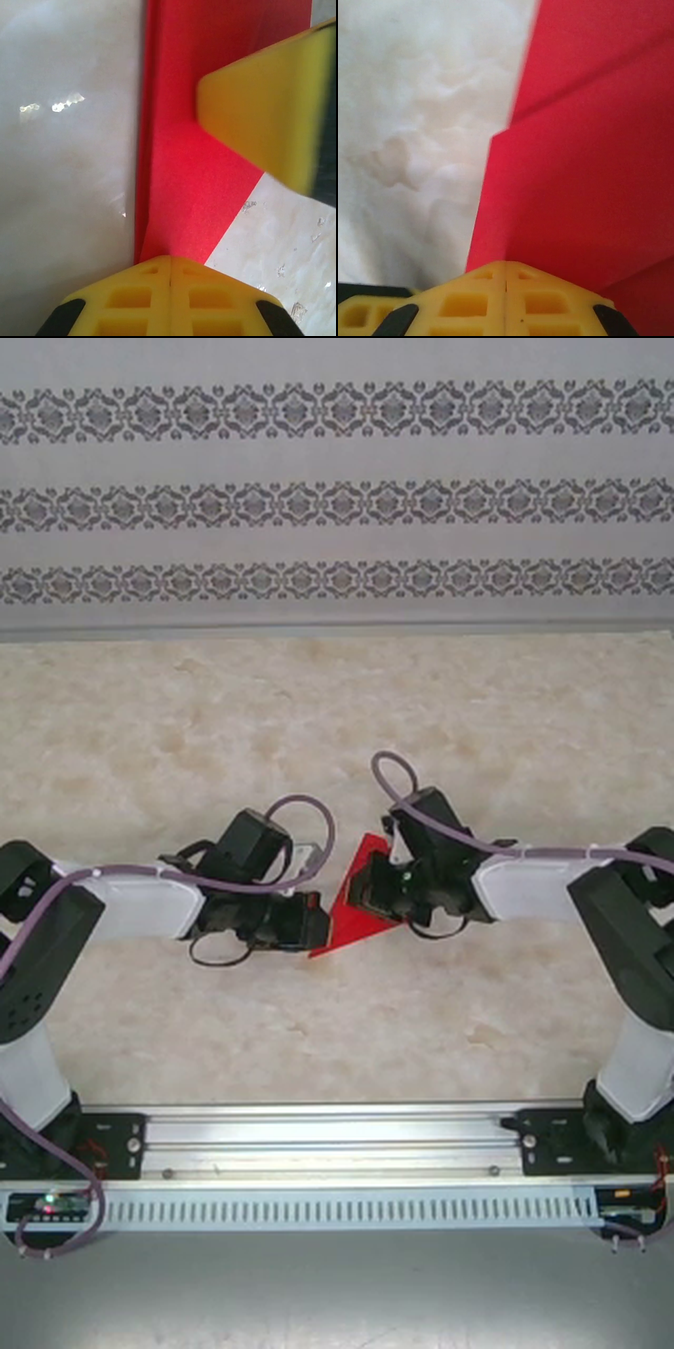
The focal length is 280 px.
Given the surface at (159, 155) and the surface at (17, 226), return the one farther from the camera. Answer in a sentence. -> Of the surface at (159, 155) and the surface at (17, 226), the one with the larger depth is the surface at (159, 155).
Give the depth of the surface at (219, 34) relative to the camera. Answer in a sentence. -> The distance between the camera and the surface at (219, 34) comes out to 0.093 m.
In terms of distance to the camera, which is greater: the surface at (299, 307) or the red paper at (187, 174)? Answer in a sentence. -> Looking at the surface at (299, 307) and the red paper at (187, 174), the one further back is the surface at (299, 307).
